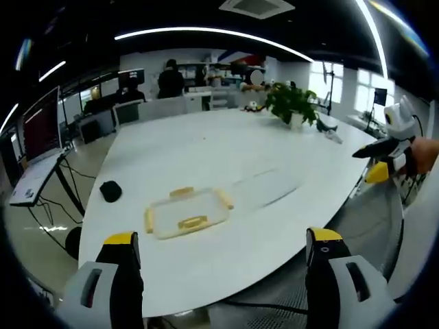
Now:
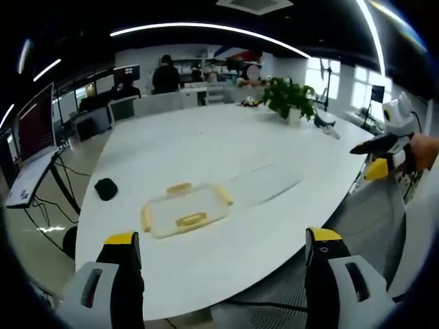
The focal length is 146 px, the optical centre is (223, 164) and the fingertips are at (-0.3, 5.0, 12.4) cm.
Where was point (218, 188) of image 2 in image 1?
[219, 193]
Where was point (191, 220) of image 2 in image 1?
[192, 222]
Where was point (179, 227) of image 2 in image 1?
[180, 229]
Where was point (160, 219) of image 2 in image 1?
[163, 221]
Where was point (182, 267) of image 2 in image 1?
[183, 267]
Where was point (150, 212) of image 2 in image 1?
[153, 214]
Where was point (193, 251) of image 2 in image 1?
[194, 252]
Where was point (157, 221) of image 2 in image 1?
[160, 223]
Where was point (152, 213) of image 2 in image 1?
[155, 216]
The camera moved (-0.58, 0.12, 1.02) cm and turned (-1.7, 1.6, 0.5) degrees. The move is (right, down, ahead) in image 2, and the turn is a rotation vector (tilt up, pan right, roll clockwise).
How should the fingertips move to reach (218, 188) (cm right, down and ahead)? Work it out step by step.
In image 1: (219, 193)
Lens distortion: small
Corrected for the turn = (219, 193) rotated by (1.7, -1.6, -0.5) degrees = (215, 189)
Shift in x = 215 - 218 = -3 px, too small to triangulate
Depth: about 36.5 cm
Right of the camera = (x - centre x) * depth / focal length = (218 - 223) * 36.5 / 146 = -1.2 cm
Down from the camera = (y - centre y) * depth / focal length = (188 - 164) * 36.5 / 146 = 6.0 cm
Offset = (right, down, depth) - fingertips = (-1.2, 6.0, 36.5) - (-0.3, 5.0, 12.4) = (-0.9, 1.0, 24.1) cm
Between the fingers? no
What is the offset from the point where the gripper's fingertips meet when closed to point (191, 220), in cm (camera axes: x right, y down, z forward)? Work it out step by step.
In image 1: (192, 222)
Lens distortion: small
Corrected for the turn = (192, 222) rotated by (1.7, -1.6, -0.5) degrees = (189, 218)
Shift in x = 189 - 191 = -2 px, too small to triangulate
Depth: about 25.4 cm
Right of the camera: about -6.1 cm
Down from the camera: about 10.4 cm
Offset = (right, down, depth) - fingertips = (-6.1, 10.4, 25.4) - (-0.3, 5.0, 12.4) = (-5.8, 5.4, 13.0) cm
Between the fingers? no
